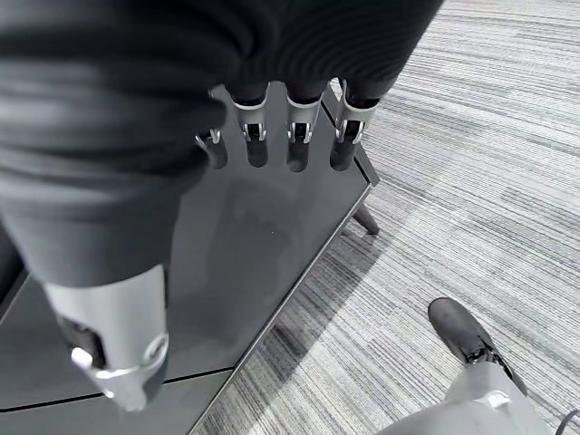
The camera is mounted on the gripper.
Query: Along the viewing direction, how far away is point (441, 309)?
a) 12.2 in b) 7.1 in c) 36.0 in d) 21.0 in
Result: d)
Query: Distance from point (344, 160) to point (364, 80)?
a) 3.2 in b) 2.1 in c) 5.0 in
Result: a)
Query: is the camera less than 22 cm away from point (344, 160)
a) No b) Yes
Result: b)
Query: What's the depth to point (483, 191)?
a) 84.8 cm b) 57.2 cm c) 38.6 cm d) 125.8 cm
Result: b)
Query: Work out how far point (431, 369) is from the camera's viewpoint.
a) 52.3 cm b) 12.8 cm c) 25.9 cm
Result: a)
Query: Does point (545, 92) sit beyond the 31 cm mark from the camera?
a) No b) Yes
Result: b)
